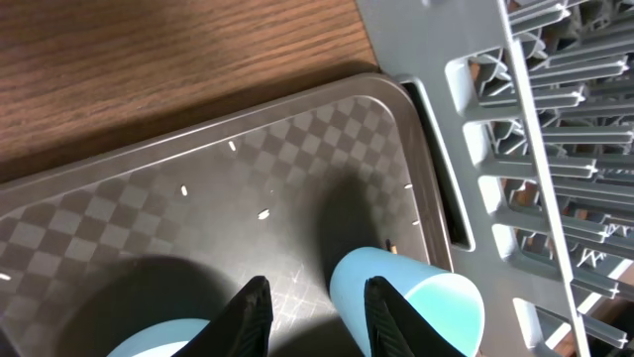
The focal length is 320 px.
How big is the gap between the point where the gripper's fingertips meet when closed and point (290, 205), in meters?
0.13

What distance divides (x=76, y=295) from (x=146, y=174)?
0.08 m

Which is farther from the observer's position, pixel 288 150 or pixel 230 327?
pixel 288 150

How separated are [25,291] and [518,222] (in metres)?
0.30

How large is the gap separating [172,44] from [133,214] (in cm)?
10.3

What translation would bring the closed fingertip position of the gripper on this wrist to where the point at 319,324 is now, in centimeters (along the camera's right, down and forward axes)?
(0.1, 7.8, 15.1)

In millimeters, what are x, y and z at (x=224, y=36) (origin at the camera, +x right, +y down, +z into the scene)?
(-59, -89, 200)

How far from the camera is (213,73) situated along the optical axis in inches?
7.85

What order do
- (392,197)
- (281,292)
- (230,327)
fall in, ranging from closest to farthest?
(230,327)
(281,292)
(392,197)

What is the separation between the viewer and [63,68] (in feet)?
0.56

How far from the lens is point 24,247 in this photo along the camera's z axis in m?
0.17

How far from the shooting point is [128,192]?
185 millimetres

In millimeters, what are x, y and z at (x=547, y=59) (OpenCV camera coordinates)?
(212, -111, 297)

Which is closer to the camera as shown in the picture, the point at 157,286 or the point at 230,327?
the point at 230,327

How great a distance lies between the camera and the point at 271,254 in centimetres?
22.4

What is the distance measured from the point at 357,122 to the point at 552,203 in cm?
13.4

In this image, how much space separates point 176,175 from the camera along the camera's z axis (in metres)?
0.19

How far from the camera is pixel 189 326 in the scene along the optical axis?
0.618ft

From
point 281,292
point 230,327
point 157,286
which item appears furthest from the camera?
point 281,292

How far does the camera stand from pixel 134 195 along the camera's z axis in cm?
18.6

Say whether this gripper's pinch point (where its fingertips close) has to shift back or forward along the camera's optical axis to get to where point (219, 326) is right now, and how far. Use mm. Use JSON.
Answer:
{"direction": "back", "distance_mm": 31}

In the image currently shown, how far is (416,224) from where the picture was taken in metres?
0.27

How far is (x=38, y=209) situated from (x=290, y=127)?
0.15 meters

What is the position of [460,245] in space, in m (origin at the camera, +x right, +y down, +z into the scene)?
(0.119, 0.056, 0.273)

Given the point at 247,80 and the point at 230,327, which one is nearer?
the point at 230,327

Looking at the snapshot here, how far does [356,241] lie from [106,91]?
0.19 meters

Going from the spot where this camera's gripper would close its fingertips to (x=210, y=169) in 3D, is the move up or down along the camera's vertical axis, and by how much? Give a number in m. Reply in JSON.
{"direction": "up", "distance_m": 0.040}
